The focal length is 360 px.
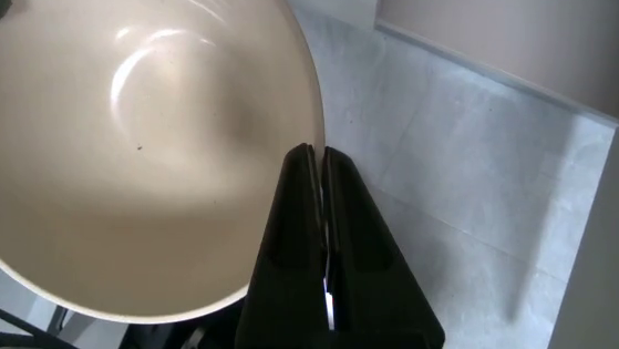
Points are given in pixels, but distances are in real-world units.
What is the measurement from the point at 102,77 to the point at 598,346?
0.569m

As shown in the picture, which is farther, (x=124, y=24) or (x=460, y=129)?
(x=460, y=129)

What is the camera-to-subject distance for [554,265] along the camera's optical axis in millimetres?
633

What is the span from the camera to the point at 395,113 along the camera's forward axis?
2.183 ft

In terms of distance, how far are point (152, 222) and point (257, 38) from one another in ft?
0.356

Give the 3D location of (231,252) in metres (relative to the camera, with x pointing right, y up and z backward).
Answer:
(-0.036, -0.036, -0.167)

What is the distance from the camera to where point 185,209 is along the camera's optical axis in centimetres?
19.4

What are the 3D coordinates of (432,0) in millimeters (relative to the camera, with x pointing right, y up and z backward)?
(177, 252, -531)

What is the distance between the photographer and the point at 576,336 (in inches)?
18.90

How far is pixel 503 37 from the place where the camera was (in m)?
0.520

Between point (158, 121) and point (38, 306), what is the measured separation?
0.804 metres

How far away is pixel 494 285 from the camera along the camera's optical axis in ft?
2.130

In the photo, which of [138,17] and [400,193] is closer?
[138,17]

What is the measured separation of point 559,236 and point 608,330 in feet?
0.739

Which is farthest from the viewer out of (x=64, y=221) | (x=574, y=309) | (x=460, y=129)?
(x=460, y=129)

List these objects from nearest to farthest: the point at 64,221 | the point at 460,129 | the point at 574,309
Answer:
1. the point at 64,221
2. the point at 574,309
3. the point at 460,129

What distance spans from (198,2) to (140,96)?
0.216ft

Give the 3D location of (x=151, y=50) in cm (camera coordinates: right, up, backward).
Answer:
(-8.7, 6.8, -19.4)

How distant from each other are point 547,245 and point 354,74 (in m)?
0.440

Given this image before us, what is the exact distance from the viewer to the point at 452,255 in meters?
0.658

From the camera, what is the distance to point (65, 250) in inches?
6.55

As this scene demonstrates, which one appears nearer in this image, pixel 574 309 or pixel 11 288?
pixel 574 309

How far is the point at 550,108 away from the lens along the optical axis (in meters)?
0.630
